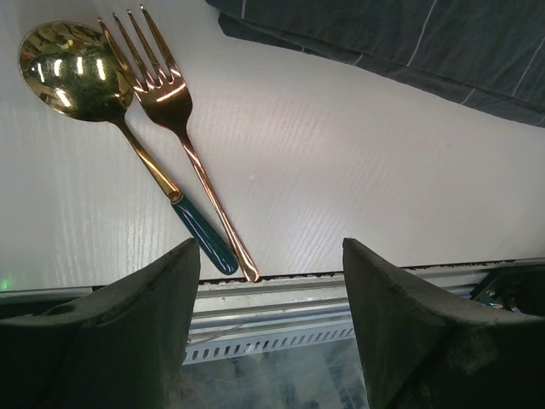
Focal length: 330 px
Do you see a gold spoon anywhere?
yes
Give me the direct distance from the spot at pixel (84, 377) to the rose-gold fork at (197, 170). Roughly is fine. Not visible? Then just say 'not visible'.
142 millimetres
